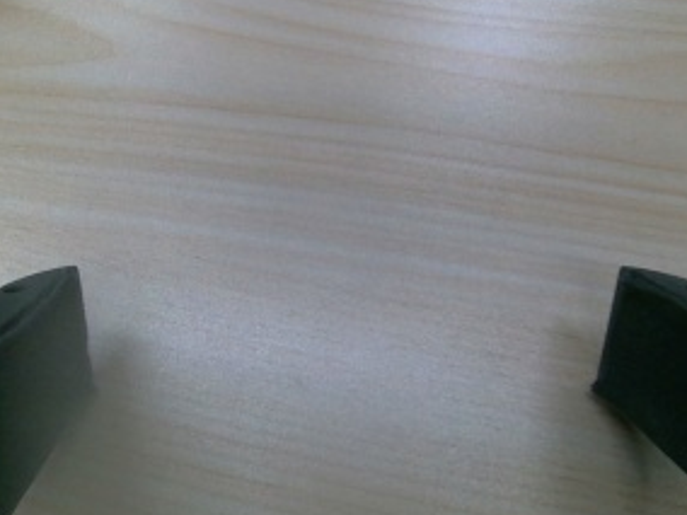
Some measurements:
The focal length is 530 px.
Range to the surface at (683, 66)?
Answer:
Around 0.146 m.
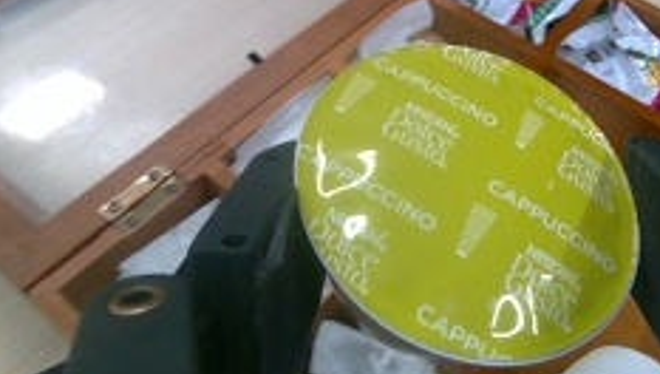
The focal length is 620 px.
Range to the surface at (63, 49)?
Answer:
Around 0.313 m.
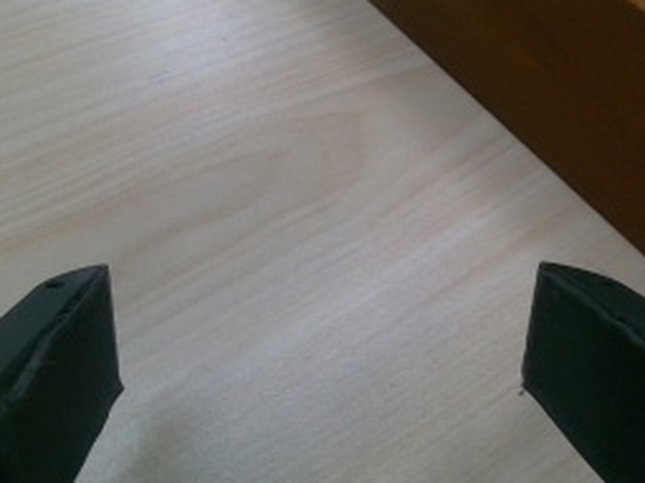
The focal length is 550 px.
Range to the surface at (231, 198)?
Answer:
Around 0.154 m.
